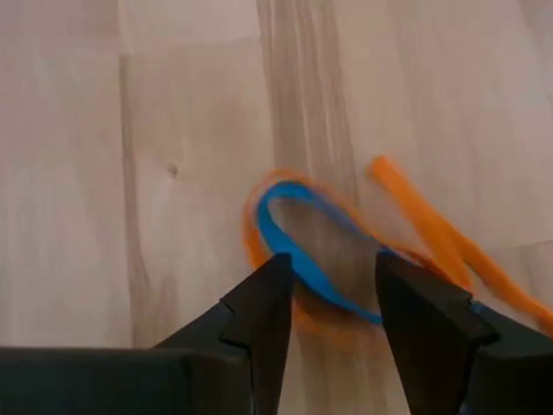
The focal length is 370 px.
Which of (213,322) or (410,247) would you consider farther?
(410,247)

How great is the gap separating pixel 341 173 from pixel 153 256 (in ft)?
0.20

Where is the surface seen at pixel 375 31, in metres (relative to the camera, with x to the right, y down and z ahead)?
(0.034, -0.060, 0.126)

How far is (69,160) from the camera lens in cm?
11.9

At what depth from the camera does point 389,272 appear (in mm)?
90

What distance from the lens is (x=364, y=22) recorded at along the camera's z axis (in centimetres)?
12.7

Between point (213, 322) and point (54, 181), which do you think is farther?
point (54, 181)

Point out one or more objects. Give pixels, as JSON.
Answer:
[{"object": "blue rubber band", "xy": [308, 259]}]

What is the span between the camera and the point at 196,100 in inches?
4.81

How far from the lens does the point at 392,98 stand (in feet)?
0.40

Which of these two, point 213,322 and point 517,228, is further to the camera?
point 517,228

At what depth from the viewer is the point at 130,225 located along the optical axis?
114mm

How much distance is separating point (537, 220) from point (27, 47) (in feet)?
0.57

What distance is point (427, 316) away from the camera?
70 millimetres

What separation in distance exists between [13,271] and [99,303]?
27 millimetres

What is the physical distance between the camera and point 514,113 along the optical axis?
12.0 cm

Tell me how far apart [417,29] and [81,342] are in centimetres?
14.6

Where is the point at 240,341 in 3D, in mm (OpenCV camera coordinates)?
(-6, 21, 59)
